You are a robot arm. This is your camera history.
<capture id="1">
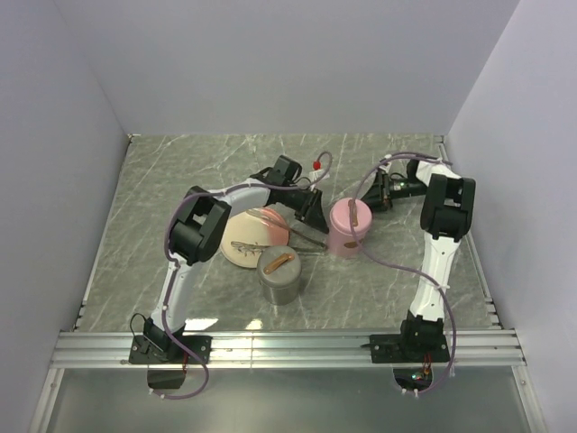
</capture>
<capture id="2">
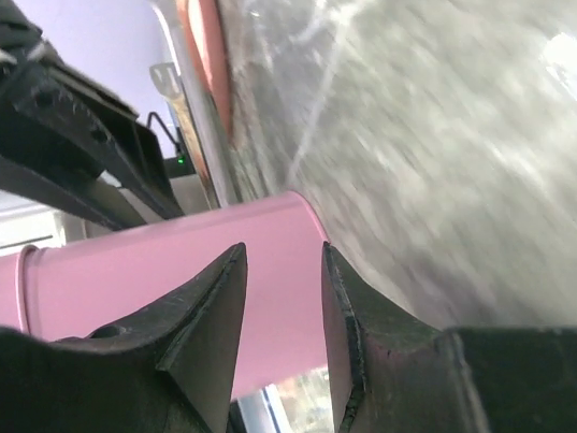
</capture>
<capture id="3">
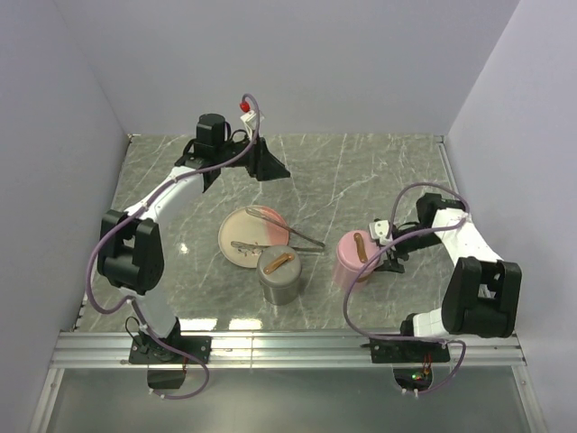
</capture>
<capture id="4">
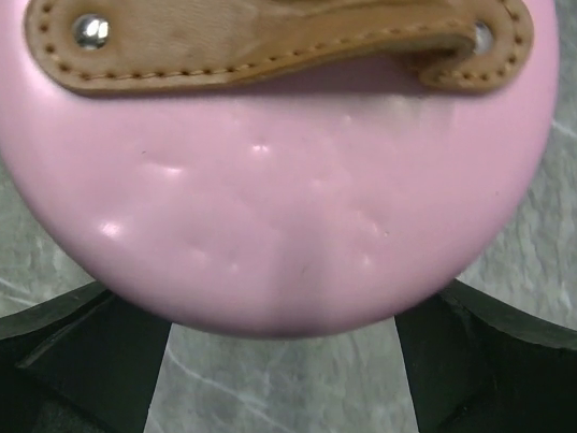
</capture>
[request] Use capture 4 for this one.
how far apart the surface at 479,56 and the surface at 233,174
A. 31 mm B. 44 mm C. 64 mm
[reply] B
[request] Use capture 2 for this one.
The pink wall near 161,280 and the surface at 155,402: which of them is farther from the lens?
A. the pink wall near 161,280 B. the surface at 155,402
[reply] A
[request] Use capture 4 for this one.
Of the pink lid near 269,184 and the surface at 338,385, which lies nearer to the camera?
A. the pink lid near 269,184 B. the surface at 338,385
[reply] A
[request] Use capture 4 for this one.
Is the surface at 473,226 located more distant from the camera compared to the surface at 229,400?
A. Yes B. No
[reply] B
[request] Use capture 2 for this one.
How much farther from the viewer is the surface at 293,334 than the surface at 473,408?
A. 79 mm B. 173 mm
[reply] B
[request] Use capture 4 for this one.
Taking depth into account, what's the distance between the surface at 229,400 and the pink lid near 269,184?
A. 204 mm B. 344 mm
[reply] A
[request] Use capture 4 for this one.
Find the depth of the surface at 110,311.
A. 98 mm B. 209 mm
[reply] A
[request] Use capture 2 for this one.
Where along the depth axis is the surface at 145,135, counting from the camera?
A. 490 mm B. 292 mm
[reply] B
